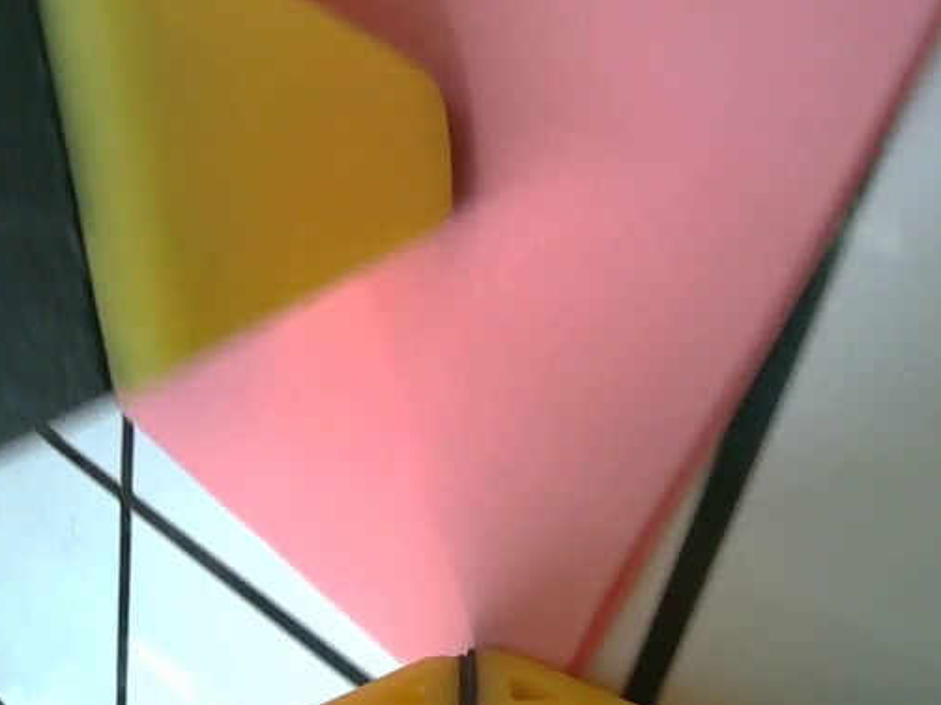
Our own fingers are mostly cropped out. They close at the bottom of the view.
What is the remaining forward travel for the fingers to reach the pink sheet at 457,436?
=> Around 1 centimetre to go.
